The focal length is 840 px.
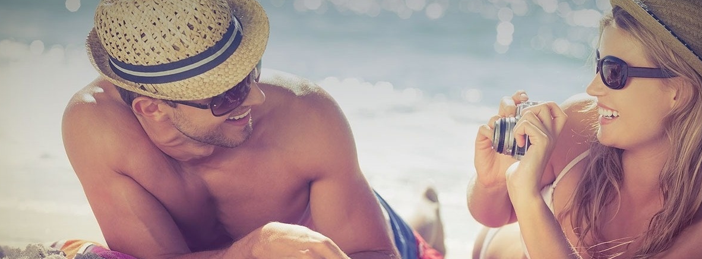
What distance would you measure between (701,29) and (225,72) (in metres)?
1.50

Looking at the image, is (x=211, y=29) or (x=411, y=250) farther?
(x=411, y=250)

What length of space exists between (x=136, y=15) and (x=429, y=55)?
26.9ft

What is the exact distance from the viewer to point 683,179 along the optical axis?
2697 mm

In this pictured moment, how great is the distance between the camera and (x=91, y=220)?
471cm

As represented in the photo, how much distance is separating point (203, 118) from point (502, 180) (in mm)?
1127

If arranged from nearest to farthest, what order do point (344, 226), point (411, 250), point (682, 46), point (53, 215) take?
point (682, 46)
point (344, 226)
point (411, 250)
point (53, 215)

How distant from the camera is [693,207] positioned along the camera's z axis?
269 cm

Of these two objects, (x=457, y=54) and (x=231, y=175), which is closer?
(x=231, y=175)

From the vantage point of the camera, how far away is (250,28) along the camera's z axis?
2.92m

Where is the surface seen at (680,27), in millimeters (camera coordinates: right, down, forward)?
(1022, -317, 2577)

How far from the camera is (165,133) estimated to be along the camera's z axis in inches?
117

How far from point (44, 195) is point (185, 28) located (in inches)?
111

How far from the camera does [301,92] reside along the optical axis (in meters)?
3.27

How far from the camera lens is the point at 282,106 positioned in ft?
10.6

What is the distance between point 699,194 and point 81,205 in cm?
357

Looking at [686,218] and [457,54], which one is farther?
[457,54]

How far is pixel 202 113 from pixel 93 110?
0.42m

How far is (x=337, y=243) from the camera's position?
3.11 metres

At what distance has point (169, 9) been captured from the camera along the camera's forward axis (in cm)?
265

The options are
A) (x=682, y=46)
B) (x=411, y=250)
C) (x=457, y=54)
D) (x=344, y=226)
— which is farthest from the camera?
(x=457, y=54)

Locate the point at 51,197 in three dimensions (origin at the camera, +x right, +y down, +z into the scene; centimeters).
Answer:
(-178, 41, 506)

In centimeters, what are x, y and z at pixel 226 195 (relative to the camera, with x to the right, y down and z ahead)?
(-48, 25, 325)
